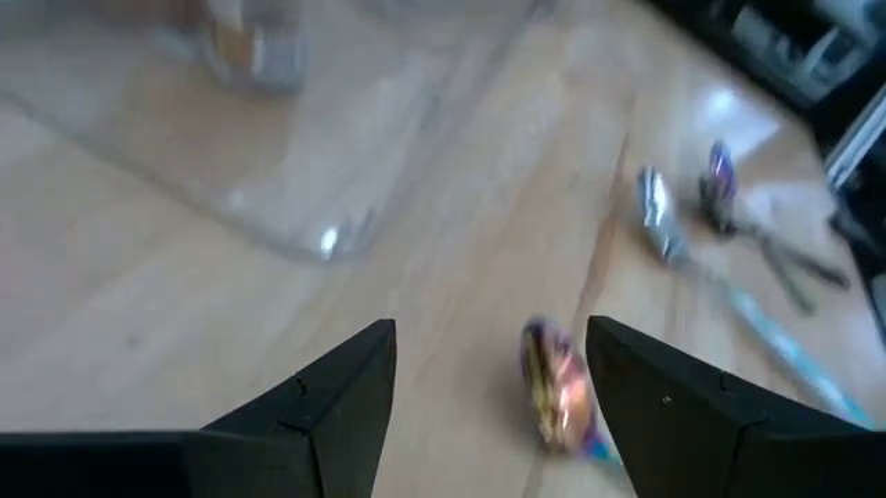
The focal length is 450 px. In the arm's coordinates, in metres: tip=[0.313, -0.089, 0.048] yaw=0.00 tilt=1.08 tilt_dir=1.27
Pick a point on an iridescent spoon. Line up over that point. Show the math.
Iridescent spoon: pixel (669, 240)
Going straight down, the gripper lands at: (396, 400)
Gap right in the picture ≈ 0.156 m
Gap up in the picture ≈ 0.113 m
Picture right, in the arm's axes = (cos(yaw), sin(yaw)) = (cos(0.00), sin(0.00)) = (1.000, 0.000)
Picture up, in the arm's axes = (-sin(yaw), cos(yaw)) = (0.000, 1.000)
Move = gap right * picture right + gap up * picture up = 0.156 * (1.000, 0.000) + 0.113 * (0.000, 1.000) = (0.156, 0.113) m
Target = tip + move = (0.313, -0.089) + (0.156, 0.113) = (0.469, 0.024) m
Distance to move = sqrt(0.156^2 + 0.113^2) = 0.193 m
Lined up before the move (within 0.02 m)? 0.193 >= 0.02, so no
